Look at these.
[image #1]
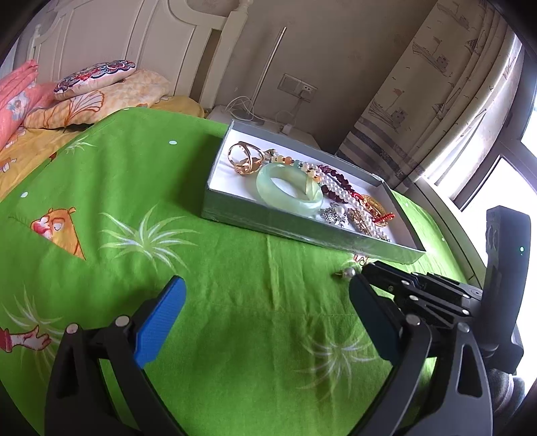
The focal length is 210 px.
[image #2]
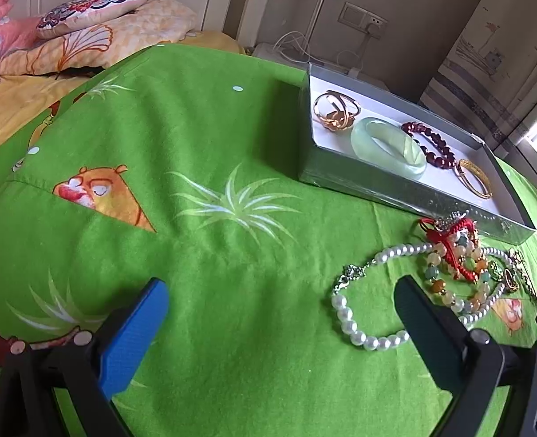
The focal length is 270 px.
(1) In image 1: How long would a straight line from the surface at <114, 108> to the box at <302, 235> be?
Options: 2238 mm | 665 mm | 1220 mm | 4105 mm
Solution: 665 mm
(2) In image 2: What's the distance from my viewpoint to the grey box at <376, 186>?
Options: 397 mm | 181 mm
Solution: 181 mm
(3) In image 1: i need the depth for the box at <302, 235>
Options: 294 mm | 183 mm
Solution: 183 mm
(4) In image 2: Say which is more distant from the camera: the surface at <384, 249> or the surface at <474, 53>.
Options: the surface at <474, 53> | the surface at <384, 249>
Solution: the surface at <474, 53>
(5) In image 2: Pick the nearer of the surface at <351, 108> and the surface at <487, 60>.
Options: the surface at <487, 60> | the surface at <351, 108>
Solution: the surface at <351, 108>
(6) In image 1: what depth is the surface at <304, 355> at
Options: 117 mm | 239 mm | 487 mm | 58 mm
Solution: 117 mm
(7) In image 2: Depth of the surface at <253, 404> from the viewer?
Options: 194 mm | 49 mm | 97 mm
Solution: 97 mm
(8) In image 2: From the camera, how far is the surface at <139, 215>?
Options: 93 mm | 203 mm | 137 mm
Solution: 137 mm
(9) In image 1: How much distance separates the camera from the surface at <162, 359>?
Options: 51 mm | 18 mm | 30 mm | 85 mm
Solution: 85 mm
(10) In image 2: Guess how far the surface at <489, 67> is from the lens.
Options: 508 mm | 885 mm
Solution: 508 mm
